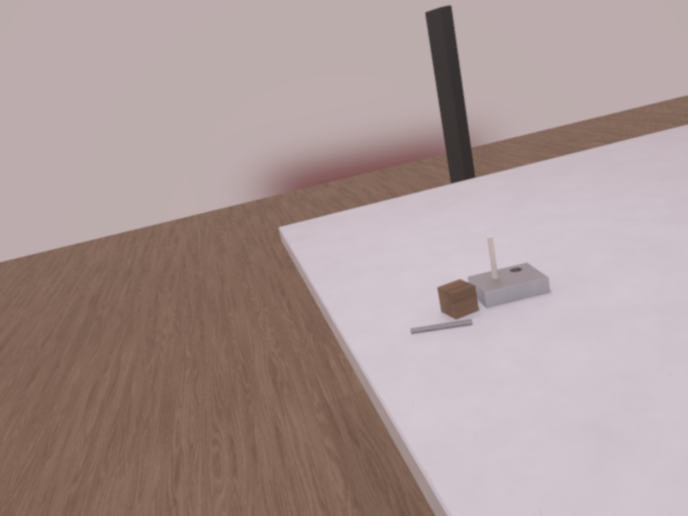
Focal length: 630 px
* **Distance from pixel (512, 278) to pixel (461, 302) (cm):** 7
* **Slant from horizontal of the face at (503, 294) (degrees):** 90
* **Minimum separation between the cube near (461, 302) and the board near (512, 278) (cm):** 1
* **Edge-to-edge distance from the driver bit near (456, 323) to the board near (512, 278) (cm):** 4
